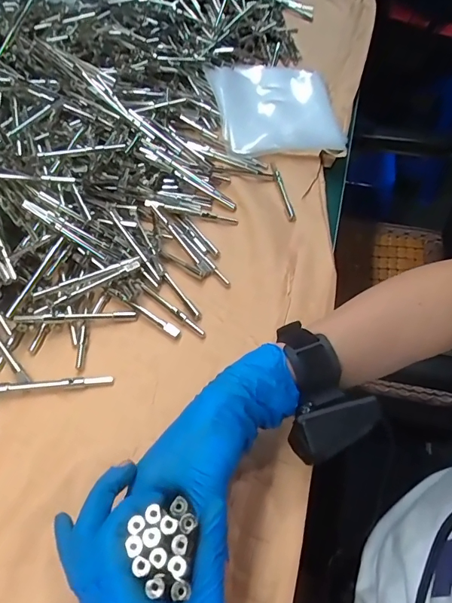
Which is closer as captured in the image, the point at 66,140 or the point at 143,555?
the point at 143,555

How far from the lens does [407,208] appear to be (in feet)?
3.624

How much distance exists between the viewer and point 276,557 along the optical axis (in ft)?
1.026

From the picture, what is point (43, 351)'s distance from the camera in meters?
0.417

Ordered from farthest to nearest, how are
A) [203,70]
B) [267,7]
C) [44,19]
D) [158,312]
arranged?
[267,7] > [203,70] > [44,19] > [158,312]

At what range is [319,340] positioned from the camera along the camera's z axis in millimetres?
323

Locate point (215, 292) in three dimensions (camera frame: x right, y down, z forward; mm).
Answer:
(-12, -9, 465)

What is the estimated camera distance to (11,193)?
45.9 centimetres

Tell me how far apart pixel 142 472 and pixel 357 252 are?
0.748m

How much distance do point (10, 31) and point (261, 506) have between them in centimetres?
63.2

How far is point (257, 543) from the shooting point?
32.1 cm

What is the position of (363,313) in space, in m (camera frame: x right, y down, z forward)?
(0.108, 0.009, 0.340)

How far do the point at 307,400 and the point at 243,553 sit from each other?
123mm

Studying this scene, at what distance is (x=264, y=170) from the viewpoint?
1.929 ft

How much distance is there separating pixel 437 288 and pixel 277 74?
523 mm

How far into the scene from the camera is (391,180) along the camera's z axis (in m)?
1.001

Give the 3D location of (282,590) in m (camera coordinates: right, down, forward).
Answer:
(0.039, 0.200, 0.299)

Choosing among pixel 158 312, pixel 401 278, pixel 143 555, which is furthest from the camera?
pixel 158 312

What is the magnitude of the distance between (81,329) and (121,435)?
4.70 inches

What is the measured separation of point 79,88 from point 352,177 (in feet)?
2.179

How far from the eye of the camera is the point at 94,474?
34.0 cm

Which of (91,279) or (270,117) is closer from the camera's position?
(91,279)

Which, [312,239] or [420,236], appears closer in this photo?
[312,239]
